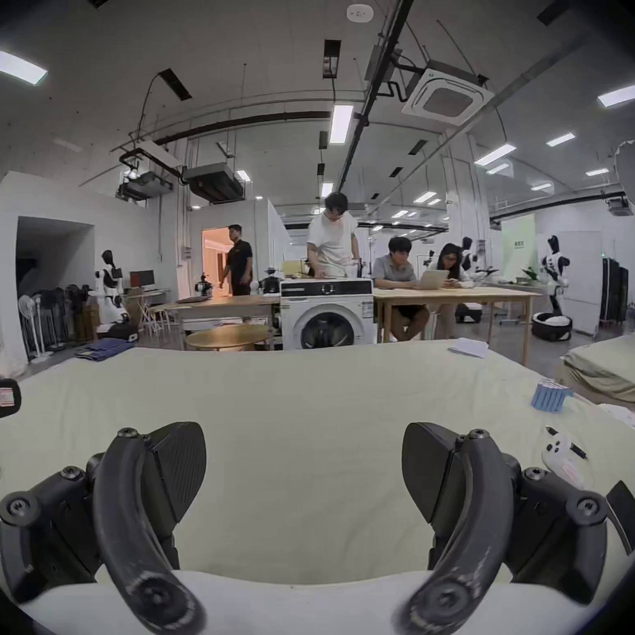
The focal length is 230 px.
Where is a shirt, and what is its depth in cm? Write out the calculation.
Location: (332, 237)
Opposite edges: (308, 237), (351, 244)
Apparent size = √((351 − 308)² + (244 − 237)²) = 44 px
Real size ≈ 37.8 cm
Depth = focal length × real size ÷ apparent size = 230 × 37.8 ÷ 44 = 197.6 cm
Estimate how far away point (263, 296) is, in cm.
182.4
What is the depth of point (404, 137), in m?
5.320
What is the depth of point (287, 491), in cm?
28.9
